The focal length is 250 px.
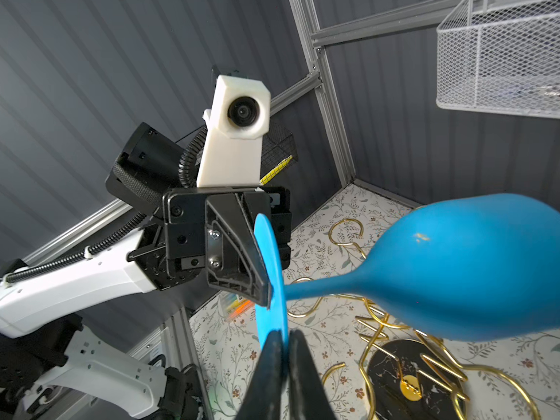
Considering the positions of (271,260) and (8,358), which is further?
(8,358)

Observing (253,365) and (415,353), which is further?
(253,365)

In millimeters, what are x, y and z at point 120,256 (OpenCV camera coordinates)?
(-176, 48, 276)

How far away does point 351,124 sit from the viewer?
795 mm

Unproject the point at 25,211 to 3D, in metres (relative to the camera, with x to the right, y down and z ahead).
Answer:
(-0.544, 0.003, 0.538)

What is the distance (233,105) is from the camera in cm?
15.2

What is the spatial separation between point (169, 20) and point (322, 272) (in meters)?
0.681

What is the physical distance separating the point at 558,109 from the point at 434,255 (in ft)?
1.047

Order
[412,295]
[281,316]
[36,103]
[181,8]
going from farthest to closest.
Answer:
[181,8] → [36,103] → [412,295] → [281,316]

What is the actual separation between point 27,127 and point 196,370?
0.620 meters

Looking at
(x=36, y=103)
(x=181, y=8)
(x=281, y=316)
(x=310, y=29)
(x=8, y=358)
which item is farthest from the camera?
(x=310, y=29)

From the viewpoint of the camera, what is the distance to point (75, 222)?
58.9cm

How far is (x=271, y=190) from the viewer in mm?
214

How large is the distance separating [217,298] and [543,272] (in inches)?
30.63

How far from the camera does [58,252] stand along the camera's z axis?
0.579 metres

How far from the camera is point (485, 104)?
33.0 cm

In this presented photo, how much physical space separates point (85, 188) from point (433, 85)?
2.626 feet

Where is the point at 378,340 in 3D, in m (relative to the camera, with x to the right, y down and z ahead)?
(0.204, 0.254, 0.509)

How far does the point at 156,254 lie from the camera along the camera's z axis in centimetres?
26.8

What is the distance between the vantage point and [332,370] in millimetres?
509

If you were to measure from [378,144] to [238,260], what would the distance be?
2.288 feet

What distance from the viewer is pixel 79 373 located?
1.226 ft

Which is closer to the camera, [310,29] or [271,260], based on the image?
[271,260]
